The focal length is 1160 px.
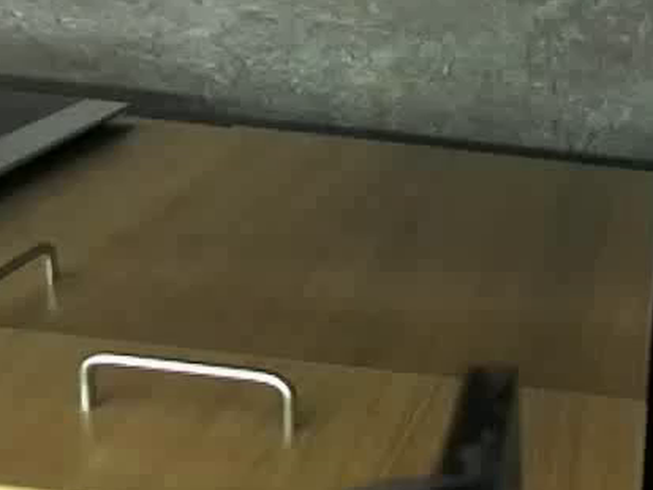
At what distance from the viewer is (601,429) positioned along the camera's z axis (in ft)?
1.92

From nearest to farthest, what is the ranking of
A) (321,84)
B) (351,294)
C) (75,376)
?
(75,376)
(351,294)
(321,84)

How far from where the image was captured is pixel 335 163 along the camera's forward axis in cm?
111.5

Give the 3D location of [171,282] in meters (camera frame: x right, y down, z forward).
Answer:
(-0.103, 0.026, 0.854)

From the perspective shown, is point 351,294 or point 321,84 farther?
point 321,84

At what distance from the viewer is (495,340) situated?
75.3 centimetres

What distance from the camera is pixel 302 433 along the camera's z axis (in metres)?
0.59

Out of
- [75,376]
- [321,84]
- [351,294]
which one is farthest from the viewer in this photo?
[321,84]

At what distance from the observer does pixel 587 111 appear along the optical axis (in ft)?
4.17

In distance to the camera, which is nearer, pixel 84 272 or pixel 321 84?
pixel 84 272

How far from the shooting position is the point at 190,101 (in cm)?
140.2

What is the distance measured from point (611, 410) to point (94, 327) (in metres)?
0.34

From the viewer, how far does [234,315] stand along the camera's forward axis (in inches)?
31.49

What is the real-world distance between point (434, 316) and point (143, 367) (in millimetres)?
225

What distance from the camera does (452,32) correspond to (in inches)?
50.69

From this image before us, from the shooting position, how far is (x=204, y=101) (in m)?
1.40

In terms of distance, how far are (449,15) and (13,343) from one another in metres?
0.72

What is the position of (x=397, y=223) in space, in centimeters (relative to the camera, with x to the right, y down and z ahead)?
(5.9, -1.8, 96.5)

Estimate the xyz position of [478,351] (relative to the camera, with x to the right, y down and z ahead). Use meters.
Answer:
(0.095, 0.068, 0.734)

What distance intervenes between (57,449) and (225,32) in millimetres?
841

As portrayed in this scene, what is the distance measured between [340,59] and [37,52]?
1.137 feet

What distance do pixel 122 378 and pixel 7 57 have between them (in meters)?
0.87
